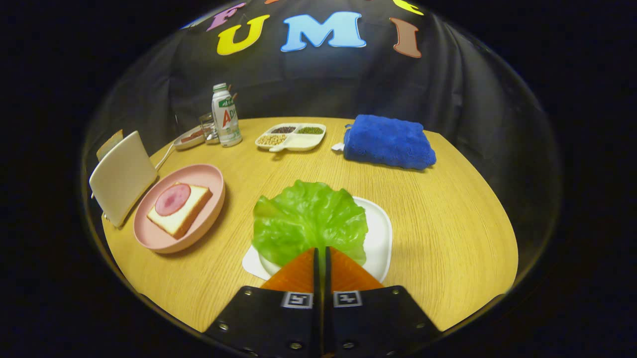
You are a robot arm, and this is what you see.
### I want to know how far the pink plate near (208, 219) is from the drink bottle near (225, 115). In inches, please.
about 12.7 inches

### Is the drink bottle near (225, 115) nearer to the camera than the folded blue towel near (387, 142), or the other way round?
the folded blue towel

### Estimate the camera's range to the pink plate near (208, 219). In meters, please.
about 0.161 meters

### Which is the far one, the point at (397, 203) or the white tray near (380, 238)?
the point at (397, 203)

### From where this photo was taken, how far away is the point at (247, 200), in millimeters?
about 229 millimeters

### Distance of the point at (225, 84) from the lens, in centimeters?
about 28.4 centimeters

